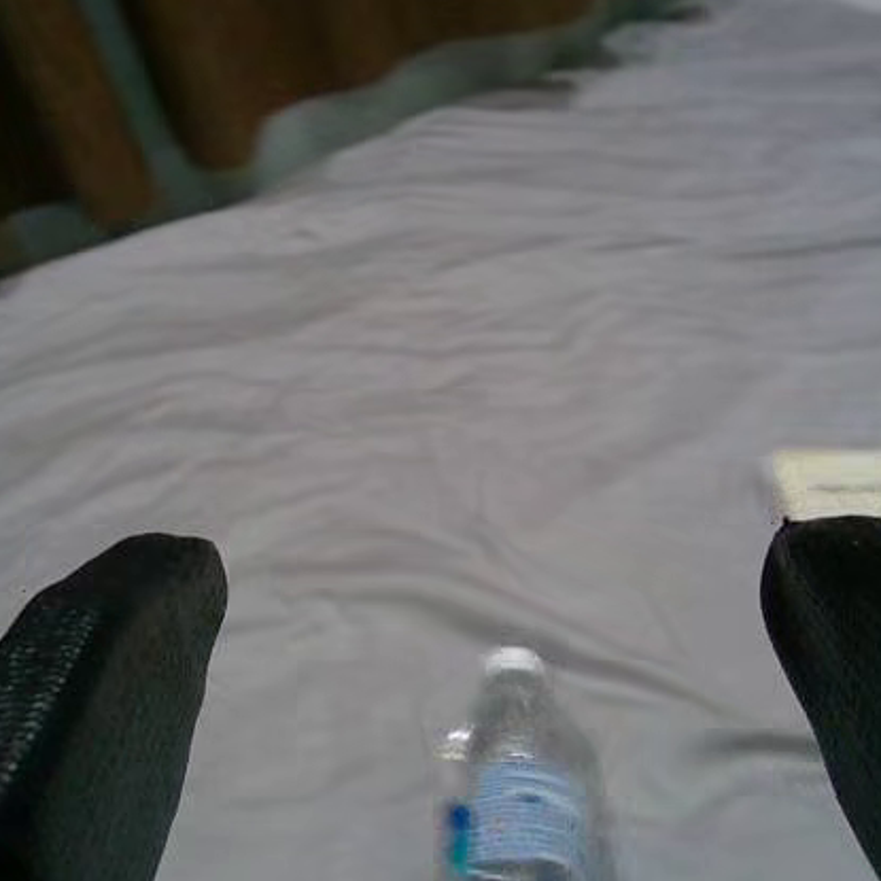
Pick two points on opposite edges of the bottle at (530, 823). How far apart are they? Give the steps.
True size ≈ 6.9 cm
Endpoints: (442, 823), (603, 823)
Size in the image = 603 − 442 = 161 px
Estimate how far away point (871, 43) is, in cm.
102.0
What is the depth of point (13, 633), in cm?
7.3
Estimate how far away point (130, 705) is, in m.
0.073
